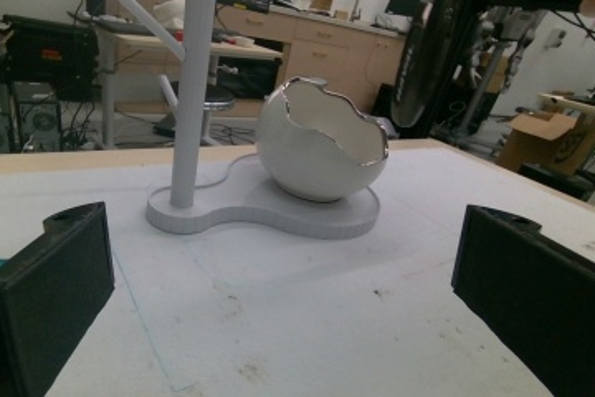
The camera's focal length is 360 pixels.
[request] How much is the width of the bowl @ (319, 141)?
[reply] 123 mm
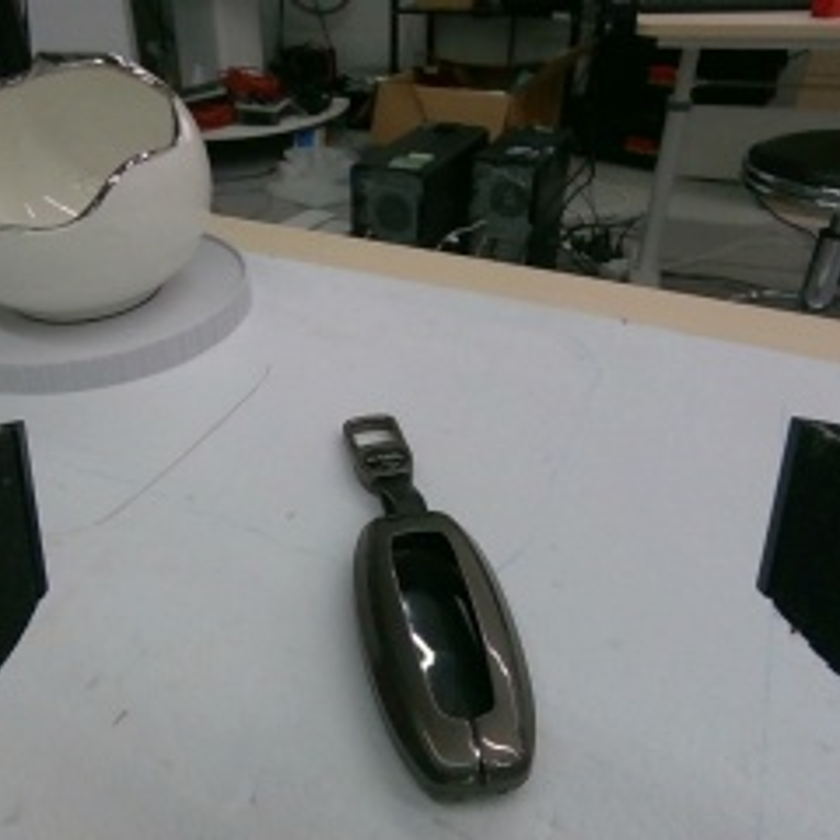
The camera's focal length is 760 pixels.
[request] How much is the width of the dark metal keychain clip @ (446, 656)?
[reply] 40 mm
